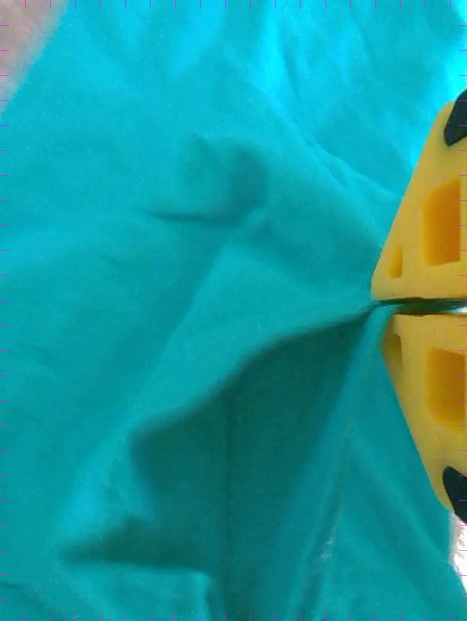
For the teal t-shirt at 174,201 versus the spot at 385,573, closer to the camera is the spot at 385,573.
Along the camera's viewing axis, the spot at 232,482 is 141 mm out.
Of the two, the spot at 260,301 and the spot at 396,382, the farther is the spot at 260,301.
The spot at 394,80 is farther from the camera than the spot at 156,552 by 81 mm.
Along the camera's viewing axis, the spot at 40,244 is 179 mm out.
